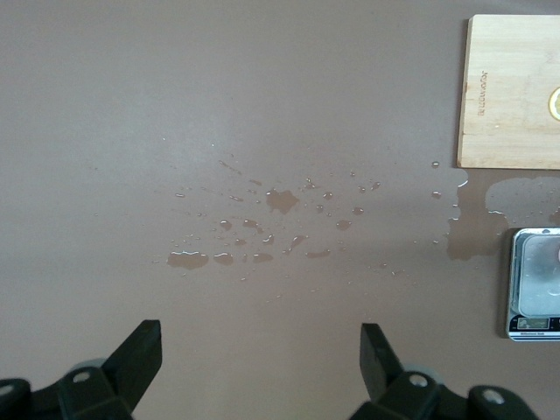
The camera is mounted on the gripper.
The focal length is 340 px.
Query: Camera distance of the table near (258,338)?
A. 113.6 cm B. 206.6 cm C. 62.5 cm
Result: C
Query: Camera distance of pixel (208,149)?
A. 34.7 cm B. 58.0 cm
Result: B
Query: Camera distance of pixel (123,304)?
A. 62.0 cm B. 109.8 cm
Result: A
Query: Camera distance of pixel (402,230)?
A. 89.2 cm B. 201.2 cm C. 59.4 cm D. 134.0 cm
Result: C
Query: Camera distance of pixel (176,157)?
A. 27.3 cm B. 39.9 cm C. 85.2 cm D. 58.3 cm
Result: D
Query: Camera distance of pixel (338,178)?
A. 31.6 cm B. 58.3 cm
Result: B
